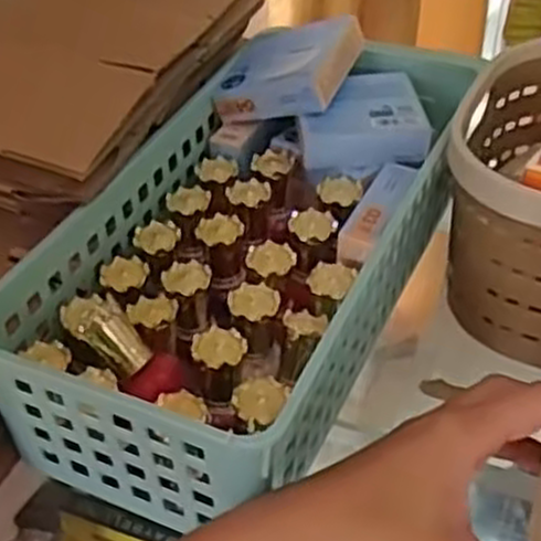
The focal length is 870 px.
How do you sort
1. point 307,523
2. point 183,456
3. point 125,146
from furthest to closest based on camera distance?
point 125,146, point 183,456, point 307,523

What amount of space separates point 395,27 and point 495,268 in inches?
33.96

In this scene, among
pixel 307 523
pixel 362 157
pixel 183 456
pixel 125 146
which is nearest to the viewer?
pixel 307 523

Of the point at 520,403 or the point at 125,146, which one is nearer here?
the point at 520,403

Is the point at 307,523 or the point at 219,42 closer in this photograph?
the point at 307,523

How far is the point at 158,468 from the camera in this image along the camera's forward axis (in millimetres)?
326

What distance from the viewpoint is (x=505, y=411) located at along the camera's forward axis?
1.027ft

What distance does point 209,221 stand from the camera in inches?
16.52

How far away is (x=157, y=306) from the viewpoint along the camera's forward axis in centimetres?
37.3

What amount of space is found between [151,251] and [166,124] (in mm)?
74

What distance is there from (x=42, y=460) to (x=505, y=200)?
225mm

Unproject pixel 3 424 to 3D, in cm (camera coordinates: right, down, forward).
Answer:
(-11.3, 6.6, 36.1)

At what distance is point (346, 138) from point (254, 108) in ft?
0.174

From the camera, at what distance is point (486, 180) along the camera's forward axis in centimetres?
38.3

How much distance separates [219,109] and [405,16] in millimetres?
798

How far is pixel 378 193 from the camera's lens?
1.380 feet

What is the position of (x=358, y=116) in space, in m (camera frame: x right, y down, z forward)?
(0.044, -0.078, 0.451)

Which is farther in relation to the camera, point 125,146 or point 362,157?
point 362,157

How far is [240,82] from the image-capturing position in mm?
466

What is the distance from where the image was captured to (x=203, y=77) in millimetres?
470

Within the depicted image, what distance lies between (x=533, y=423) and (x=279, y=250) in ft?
0.452

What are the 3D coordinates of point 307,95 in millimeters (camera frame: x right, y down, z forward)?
(18, -88, 447)

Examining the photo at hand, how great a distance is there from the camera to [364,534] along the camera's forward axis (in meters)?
0.279
